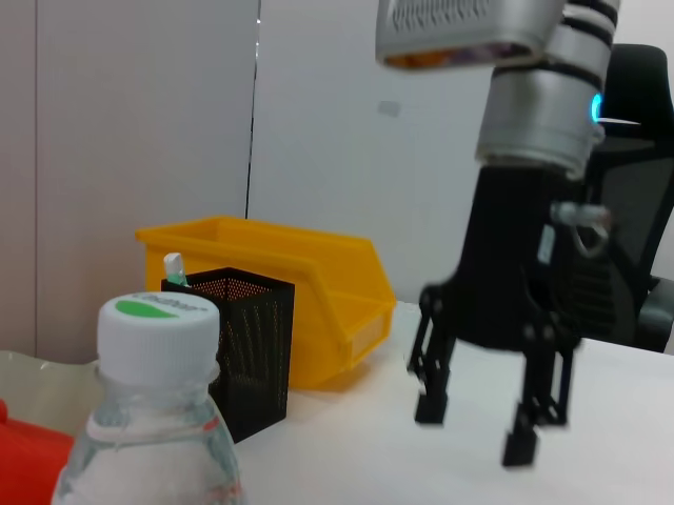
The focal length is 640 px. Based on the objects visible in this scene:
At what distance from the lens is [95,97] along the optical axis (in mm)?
619

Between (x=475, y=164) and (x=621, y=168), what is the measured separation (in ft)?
3.09

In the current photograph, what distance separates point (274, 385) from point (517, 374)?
283 millimetres

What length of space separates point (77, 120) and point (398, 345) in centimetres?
39.4

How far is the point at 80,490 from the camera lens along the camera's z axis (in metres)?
0.17

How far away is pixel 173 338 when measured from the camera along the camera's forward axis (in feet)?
0.54

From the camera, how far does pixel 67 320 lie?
627mm

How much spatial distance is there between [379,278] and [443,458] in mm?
214

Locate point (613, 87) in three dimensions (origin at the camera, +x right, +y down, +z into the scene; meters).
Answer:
(0.705, -0.417, 1.612)

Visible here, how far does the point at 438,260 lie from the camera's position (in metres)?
0.89

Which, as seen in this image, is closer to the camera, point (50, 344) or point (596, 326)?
point (50, 344)

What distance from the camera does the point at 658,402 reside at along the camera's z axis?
1.995ft

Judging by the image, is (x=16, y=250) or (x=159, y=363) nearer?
(x=159, y=363)

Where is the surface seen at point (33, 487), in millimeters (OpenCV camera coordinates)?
(-142, 112, 310)

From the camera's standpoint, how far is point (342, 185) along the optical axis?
2.989ft

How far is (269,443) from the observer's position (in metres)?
0.47

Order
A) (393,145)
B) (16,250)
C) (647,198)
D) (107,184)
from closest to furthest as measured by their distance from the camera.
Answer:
1. (16,250)
2. (107,184)
3. (393,145)
4. (647,198)

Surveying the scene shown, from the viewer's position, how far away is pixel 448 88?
2.767ft

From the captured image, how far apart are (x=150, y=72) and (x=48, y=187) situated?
0.19 metres

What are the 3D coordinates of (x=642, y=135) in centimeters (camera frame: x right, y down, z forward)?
(76.9, -29.5, 159.3)

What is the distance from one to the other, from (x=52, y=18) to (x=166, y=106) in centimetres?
18.4

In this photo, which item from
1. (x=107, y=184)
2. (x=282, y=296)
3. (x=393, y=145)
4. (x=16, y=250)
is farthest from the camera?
(x=393, y=145)

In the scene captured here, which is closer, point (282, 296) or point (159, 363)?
point (159, 363)
